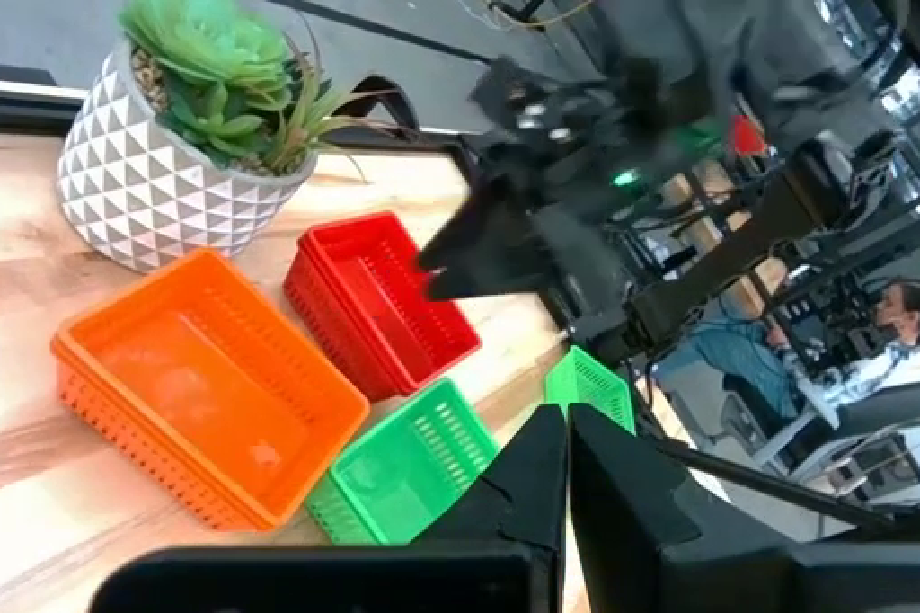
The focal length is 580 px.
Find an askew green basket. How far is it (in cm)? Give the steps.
Location: (410, 466)
Edges: (329, 534), (475, 414)
Apparent size = sqrt((475 - 329)**2 + (534 - 414)**2) = 189 px
Actual size ~ 15.8 cm
Depth = focal length * actual size / apparent size = 580 * 15.8 / 189 = 48.5 cm
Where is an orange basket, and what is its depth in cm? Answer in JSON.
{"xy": [200, 380], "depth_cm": 39.6}
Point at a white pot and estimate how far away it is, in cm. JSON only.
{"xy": [155, 205], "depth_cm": 35.9}
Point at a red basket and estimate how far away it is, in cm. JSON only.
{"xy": [358, 257], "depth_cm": 56.4}
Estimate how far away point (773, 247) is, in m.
0.621
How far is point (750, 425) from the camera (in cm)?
243.1
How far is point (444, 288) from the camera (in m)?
0.352
